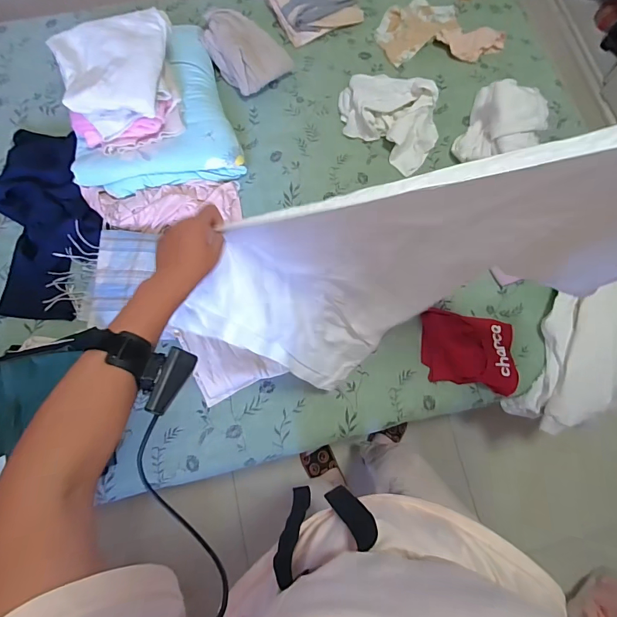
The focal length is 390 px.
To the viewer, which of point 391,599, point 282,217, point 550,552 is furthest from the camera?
point 550,552

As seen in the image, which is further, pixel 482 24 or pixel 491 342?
pixel 482 24

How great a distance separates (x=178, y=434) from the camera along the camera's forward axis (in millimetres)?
910

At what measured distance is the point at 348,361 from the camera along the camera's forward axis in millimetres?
854

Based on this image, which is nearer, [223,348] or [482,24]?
[223,348]

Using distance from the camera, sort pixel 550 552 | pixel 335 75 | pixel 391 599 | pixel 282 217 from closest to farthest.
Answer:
1. pixel 391 599
2. pixel 282 217
3. pixel 335 75
4. pixel 550 552

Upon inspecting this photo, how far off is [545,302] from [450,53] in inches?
32.02

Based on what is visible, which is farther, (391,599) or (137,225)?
(137,225)

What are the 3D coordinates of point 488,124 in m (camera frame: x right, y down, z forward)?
(0.491, -0.502, 1.050)

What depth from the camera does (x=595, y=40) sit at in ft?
5.579

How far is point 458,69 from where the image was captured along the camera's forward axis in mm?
1190

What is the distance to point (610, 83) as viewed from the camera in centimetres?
156.8

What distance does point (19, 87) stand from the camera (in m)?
1.146

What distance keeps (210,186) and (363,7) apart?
0.803 meters

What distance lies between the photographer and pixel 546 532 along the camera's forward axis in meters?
1.739

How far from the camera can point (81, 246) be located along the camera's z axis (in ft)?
3.258

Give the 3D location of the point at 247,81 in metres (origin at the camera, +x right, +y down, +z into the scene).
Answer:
(-0.174, -0.653, 1.109)

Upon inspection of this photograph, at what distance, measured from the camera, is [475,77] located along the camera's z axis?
1181 mm

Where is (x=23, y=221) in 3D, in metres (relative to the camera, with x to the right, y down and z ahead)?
(-0.747, -0.227, 1.013)

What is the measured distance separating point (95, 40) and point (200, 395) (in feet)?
2.989

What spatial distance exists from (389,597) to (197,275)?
0.354 metres

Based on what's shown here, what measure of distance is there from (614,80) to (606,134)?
1.738 meters

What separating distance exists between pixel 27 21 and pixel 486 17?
145.8 cm
